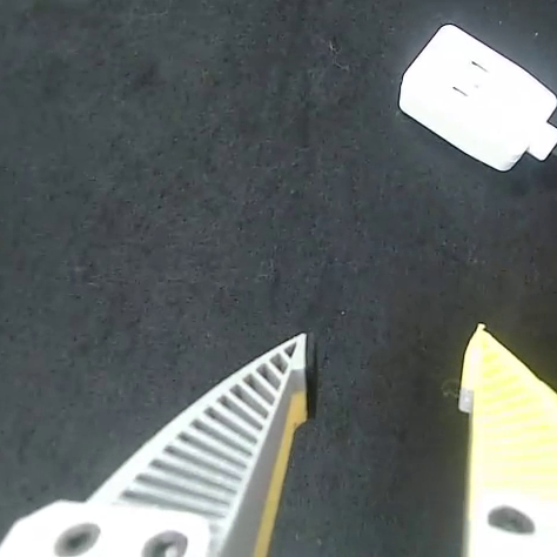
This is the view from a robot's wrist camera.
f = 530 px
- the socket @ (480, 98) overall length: 2.2 inches
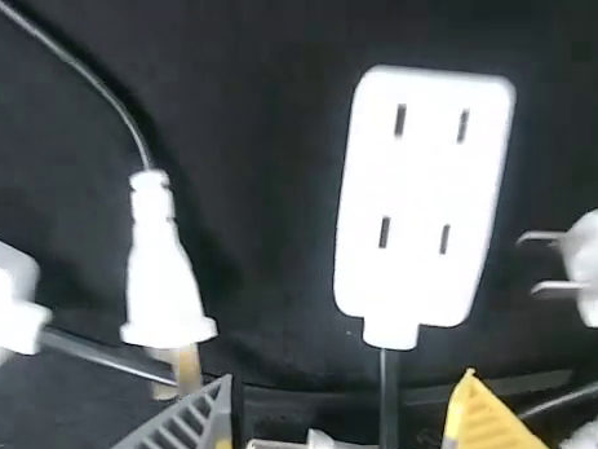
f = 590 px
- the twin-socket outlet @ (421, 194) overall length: 2.2 inches
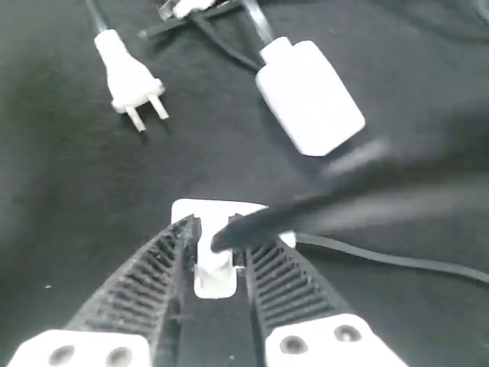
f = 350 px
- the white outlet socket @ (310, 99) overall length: 2.3 inches
